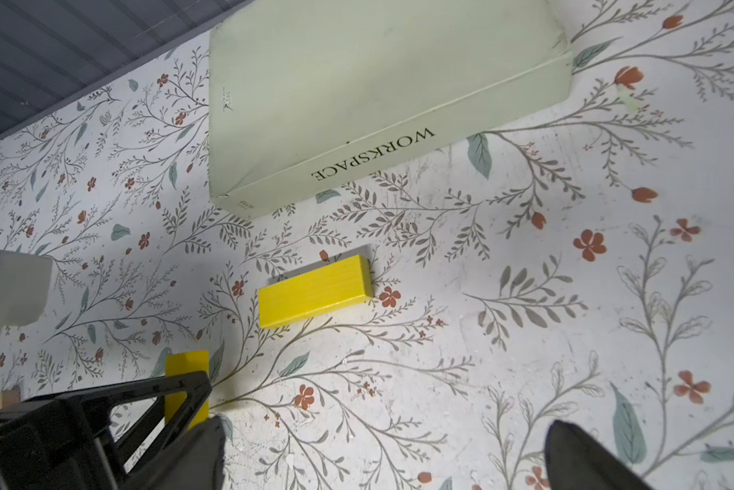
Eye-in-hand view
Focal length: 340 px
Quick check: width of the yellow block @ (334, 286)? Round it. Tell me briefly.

Edge to edge, the yellow block @ (334, 286) spans 0.03 metres.

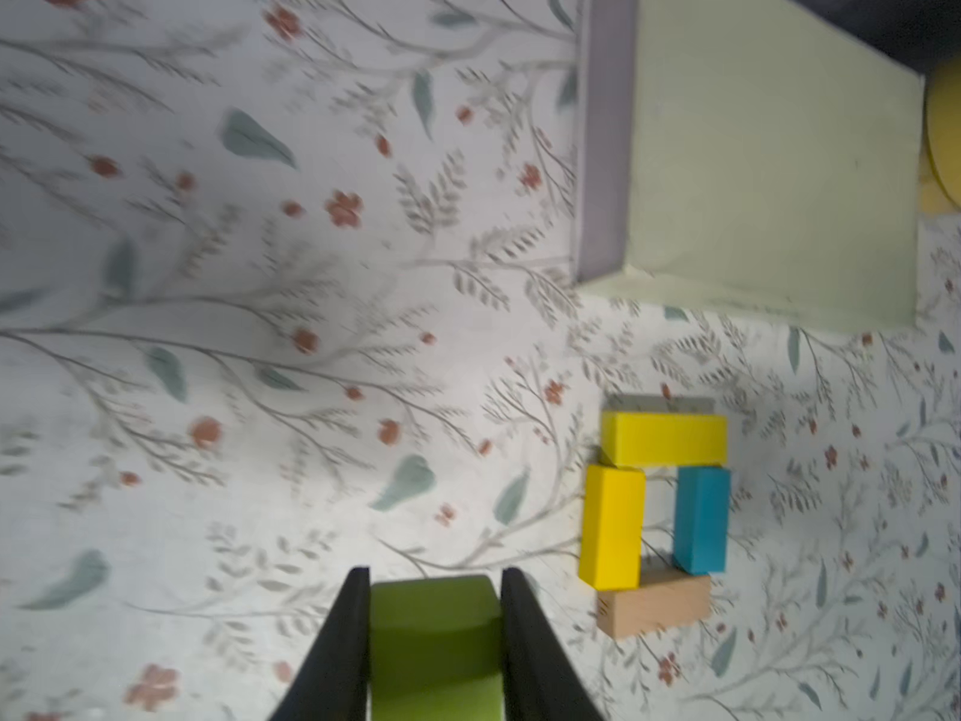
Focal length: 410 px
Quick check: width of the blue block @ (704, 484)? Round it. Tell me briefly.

Edge to edge, the blue block @ (704, 484) spans 0.03 metres.

